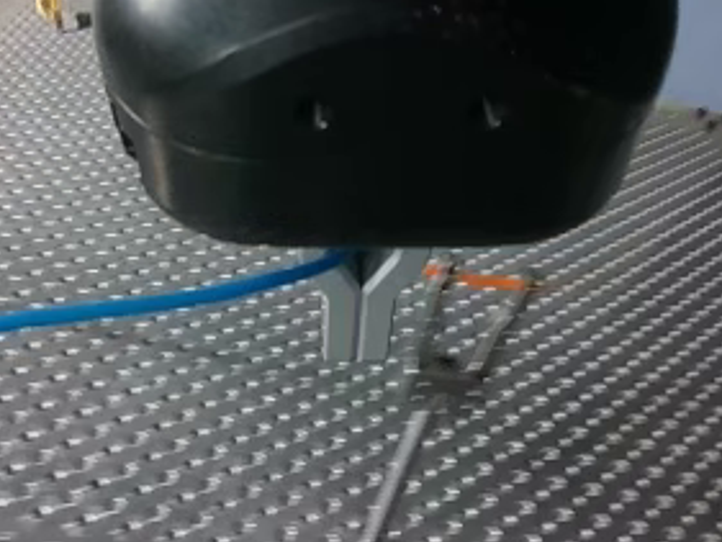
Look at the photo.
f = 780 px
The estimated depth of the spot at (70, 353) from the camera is 41.9 centimeters.
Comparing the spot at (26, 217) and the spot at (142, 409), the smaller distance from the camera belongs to the spot at (142, 409).
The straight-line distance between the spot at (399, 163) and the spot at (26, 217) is 47.4 centimeters.
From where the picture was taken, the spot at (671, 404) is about 49.8 centimeters away.
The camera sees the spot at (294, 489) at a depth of 38.2 centimeters.
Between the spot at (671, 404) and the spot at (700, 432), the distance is 2.3 centimeters.
